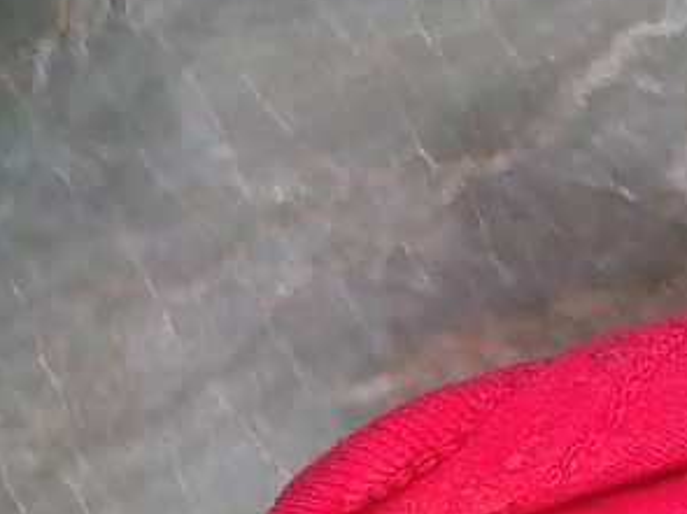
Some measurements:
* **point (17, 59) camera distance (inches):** 6.6
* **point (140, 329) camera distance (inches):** 6.7
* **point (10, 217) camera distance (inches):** 6.8
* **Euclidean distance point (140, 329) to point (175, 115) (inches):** 1.6
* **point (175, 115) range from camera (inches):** 6.5
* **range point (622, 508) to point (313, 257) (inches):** 2.6
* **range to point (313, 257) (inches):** 6.4
